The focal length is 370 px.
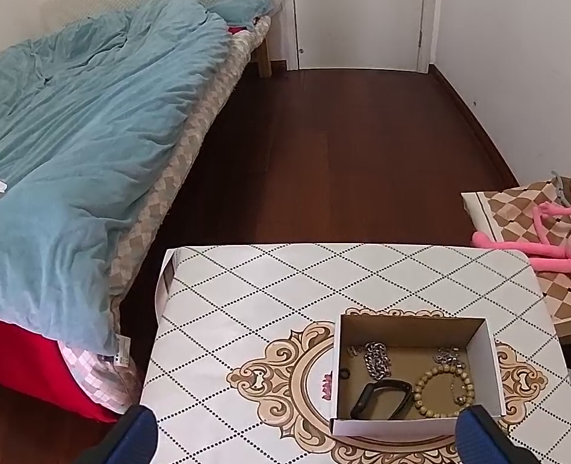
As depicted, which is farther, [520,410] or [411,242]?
[411,242]

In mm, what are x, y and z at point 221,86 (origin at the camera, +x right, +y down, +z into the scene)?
(-213, -489, 1148)

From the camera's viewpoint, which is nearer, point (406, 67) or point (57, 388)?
point (57, 388)

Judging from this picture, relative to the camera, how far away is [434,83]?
2130 millimetres

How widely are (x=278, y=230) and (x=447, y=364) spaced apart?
2.933 ft

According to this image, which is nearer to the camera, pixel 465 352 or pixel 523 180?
pixel 465 352

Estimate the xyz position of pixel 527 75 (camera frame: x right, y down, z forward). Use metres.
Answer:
(0.871, -0.634, 1.076)

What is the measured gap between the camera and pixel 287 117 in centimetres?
183.1

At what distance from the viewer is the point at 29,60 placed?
4.749ft

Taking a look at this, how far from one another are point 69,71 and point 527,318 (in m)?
1.818

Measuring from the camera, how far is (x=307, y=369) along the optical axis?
42.3 cm

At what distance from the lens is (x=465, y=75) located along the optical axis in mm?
1705

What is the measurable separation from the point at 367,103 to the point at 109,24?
55.91 inches

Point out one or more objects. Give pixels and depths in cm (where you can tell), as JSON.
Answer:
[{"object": "blue duvet", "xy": [30, 163], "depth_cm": 70.0}, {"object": "black band", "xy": [378, 399]}, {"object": "beaded bracelet", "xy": [444, 384]}, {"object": "black ring", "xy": [345, 374]}, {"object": "open cardboard box", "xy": [492, 368], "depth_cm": 33.3}, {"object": "silver chain", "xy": [378, 358]}]

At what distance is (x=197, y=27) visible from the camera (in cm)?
125.1

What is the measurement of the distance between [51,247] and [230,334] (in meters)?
0.283

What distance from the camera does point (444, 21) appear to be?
6.061 ft

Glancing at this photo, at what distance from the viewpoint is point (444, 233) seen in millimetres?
1193
